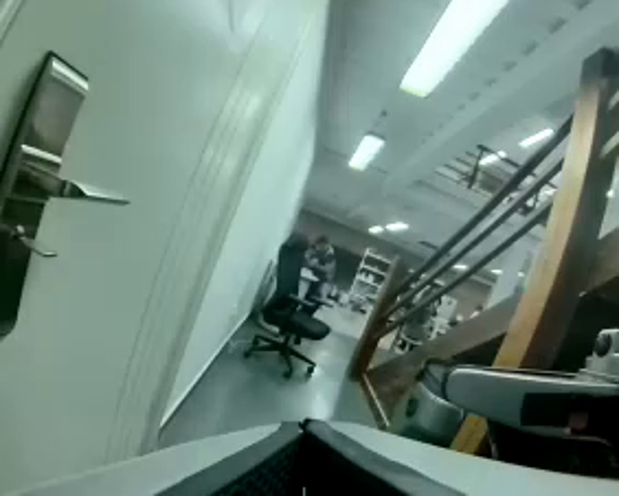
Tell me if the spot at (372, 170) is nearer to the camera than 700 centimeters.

Yes.

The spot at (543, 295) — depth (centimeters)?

Approximately 110 centimeters.

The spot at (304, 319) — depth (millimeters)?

Approximately 2860 millimeters.

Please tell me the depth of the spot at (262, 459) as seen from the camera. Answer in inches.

Approximately 3 inches.

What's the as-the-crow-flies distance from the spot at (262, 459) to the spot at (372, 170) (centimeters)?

Approximately 397 centimeters.

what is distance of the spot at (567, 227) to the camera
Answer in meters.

Approximately 1.10 meters.

